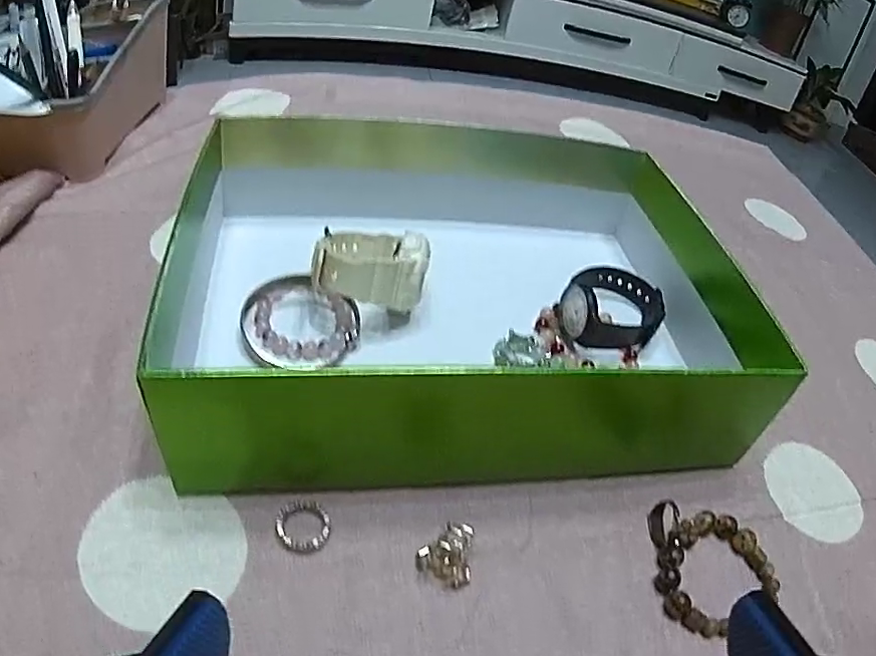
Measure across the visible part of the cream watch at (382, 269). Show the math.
Real span ~ 5.6 cm
Endpoints: (312, 262), (425, 274)
Span in the image = sqrt((425 - 312)**2 + (274 - 262)**2) = 114 px
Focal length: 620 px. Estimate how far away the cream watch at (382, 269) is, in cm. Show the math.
Distance from the camera = focal length * real span / span in the image = 620 * 5.6 / 114 = 30.5 cm
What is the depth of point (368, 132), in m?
0.33
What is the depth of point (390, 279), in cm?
29.2
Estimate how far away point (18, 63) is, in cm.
30.0
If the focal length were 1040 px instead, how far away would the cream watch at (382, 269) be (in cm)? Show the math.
Distance from the camera = focal length * real span / span in the image = 1040 * 5.6 / 114 = 51.1 cm
